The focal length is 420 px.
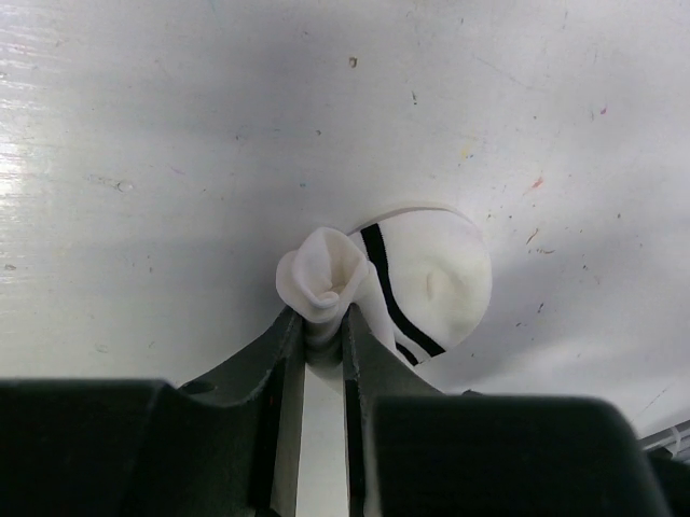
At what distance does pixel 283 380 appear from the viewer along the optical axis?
3.29 inches

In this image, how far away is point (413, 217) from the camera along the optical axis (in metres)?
0.162

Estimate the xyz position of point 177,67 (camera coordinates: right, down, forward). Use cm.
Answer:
(-4.3, -5.0, 10.7)

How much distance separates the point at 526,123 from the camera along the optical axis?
16.5cm

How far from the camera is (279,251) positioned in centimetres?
14.5

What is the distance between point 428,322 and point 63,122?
0.153 metres

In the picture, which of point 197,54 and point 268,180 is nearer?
point 197,54

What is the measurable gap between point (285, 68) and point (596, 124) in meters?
0.143

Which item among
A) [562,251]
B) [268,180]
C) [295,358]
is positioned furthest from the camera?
[562,251]

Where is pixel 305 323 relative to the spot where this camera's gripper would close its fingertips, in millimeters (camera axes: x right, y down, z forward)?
(-6, 3, -11)

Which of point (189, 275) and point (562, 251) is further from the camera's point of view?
point (562, 251)

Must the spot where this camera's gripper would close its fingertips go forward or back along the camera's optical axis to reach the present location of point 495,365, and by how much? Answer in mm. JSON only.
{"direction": "forward", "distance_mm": 88}

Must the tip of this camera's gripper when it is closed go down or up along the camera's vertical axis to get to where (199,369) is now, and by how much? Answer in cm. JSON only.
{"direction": "down", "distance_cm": 2.2}

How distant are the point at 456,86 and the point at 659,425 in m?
0.458

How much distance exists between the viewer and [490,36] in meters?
0.141

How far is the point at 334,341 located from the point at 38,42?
113 millimetres

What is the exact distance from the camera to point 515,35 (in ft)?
0.476

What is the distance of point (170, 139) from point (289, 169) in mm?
36

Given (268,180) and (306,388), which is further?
(306,388)

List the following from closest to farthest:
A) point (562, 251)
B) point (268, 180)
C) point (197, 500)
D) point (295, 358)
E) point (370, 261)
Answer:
point (197, 500)
point (295, 358)
point (268, 180)
point (370, 261)
point (562, 251)

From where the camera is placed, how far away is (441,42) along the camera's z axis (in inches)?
5.31

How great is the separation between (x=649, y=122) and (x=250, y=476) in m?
0.230

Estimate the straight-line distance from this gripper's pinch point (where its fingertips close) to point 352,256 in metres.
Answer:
0.022

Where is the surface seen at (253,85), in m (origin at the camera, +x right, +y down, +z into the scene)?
(-0.025, -0.049, 0.117)

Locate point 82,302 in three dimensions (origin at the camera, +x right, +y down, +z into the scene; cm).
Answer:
(-7.8, 1.2, 12.4)

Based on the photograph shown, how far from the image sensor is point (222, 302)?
14.4cm

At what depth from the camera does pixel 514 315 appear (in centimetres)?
22.3
